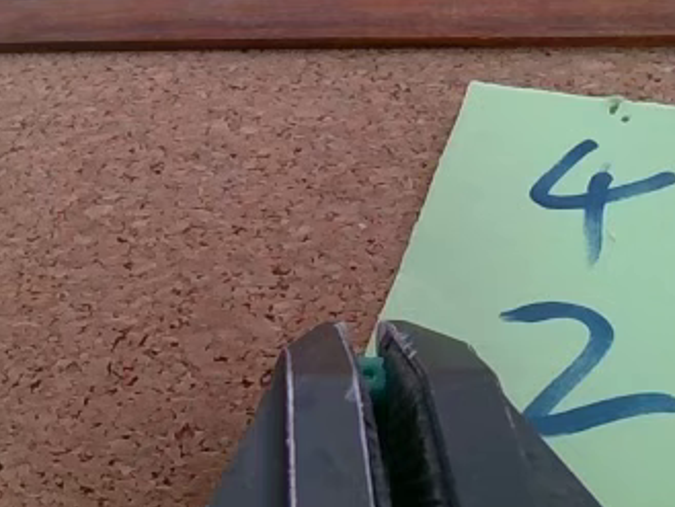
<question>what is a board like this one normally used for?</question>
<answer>it's normally used for pinning up notes and papers.</answer>
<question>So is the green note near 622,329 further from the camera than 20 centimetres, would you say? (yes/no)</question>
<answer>No.</answer>
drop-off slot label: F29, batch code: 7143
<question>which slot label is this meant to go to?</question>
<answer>it's meant to go to slot F29.</answer>
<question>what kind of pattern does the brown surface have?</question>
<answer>it's speckled all over with little darker and lighter flecks.</answer>
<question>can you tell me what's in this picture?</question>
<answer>a dark gripper is holding something small and teal in front of a cork board, next to a pale green sheet with a handwritten 4 and 2 on it.</answer>
